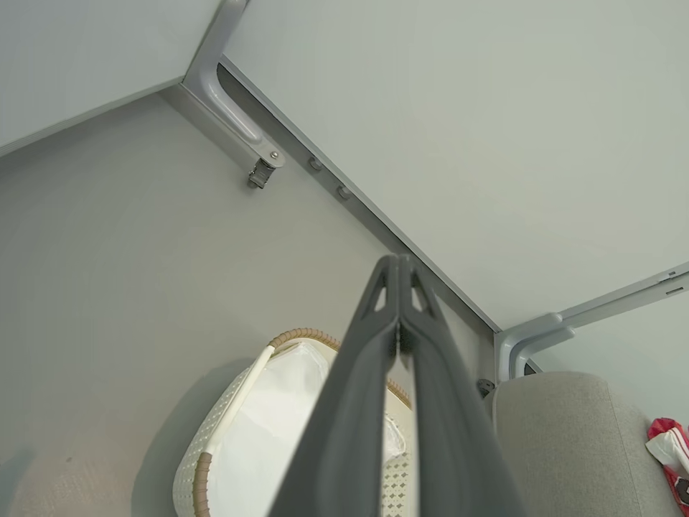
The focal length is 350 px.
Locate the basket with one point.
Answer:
(215,459)

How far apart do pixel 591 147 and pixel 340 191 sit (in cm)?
56.8

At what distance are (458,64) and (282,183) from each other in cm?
43.5

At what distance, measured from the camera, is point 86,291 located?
483 millimetres

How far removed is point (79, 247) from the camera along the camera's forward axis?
1.654 feet

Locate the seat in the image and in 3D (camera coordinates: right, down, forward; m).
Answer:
(573,439), at (0.389, 0.308, 0.529)

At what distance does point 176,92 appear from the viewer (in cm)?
74.7

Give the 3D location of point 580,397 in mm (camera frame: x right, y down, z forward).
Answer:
(436, 258, 579)

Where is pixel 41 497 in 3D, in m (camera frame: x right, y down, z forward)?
(-0.310, 0.244, 0.359)

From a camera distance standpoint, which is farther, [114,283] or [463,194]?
[463,194]

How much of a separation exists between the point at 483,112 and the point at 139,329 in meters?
0.68

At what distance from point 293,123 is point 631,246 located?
0.80 meters

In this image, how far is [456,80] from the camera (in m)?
0.63

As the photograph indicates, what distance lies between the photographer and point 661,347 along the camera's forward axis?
80.3 centimetres

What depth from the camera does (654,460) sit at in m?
0.48

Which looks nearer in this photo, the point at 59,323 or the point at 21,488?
the point at 21,488

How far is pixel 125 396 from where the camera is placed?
449 millimetres

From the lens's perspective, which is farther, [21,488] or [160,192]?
[160,192]

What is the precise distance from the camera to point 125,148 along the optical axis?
621mm
